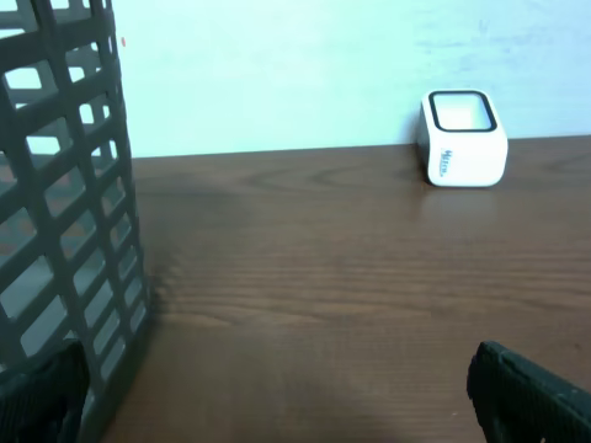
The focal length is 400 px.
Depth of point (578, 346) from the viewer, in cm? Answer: 29.5
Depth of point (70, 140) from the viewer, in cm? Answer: 17.1
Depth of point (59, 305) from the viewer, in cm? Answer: 18.3
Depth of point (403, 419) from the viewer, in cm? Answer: 25.0
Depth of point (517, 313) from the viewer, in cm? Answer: 32.2
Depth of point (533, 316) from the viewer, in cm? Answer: 31.9
